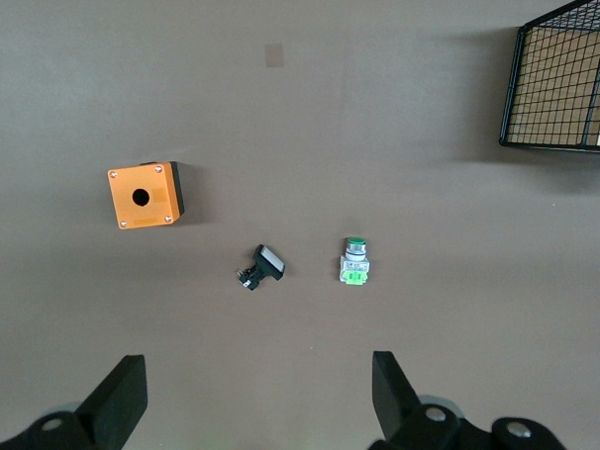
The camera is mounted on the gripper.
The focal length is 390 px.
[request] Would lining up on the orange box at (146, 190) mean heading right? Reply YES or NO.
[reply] NO
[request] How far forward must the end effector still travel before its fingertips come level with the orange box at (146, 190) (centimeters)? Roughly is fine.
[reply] ~32 centimeters
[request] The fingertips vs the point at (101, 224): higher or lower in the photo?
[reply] lower
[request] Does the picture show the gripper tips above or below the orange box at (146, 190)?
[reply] below
